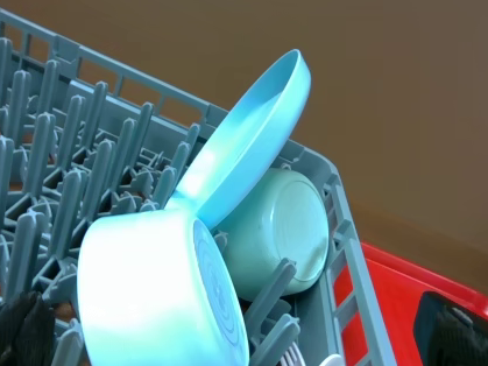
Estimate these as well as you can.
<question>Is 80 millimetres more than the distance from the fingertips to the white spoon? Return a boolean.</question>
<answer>False</answer>
